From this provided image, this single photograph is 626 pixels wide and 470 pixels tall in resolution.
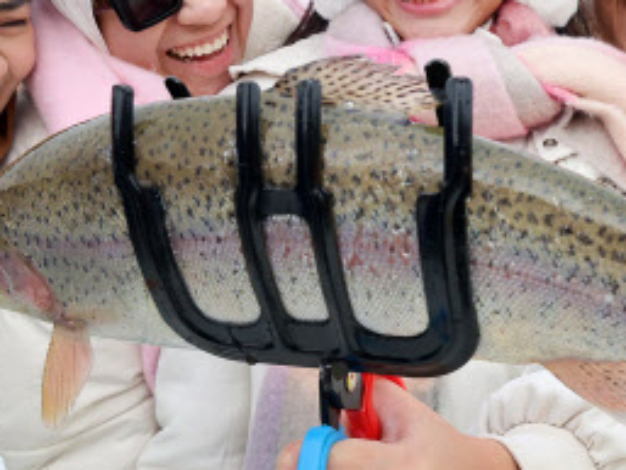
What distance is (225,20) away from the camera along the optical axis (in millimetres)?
1951

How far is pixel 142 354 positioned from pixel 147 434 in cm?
18

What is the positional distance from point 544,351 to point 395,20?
3.29ft

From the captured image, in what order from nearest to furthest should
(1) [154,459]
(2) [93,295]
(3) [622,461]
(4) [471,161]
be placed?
(4) [471,161]
(2) [93,295]
(3) [622,461]
(1) [154,459]

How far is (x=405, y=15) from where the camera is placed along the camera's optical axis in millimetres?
1737

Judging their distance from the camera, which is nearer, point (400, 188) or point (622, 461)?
point (400, 188)

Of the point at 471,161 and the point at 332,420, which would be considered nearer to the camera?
the point at 471,161

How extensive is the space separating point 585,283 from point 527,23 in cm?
100

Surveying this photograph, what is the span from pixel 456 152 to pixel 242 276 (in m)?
0.33

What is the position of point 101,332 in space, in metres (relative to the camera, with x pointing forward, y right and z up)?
(1.18, -0.31, -0.14)

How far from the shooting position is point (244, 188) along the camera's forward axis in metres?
0.94

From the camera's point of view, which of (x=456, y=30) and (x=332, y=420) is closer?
(x=332, y=420)

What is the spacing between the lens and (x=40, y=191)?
1122mm

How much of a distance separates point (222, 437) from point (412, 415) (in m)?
0.49

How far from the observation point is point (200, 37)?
1.92m

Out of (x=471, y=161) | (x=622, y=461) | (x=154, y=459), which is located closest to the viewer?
(x=471, y=161)

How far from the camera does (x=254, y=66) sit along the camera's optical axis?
158 centimetres

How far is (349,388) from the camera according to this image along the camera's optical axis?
117 centimetres

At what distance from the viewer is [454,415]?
1554 mm

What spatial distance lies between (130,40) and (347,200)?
3.75ft

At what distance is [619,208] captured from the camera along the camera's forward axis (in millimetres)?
973

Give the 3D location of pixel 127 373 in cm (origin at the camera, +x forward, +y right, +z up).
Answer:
(171, -39, -29)

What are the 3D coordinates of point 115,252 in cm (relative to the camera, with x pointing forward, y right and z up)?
(106, -26, -2)
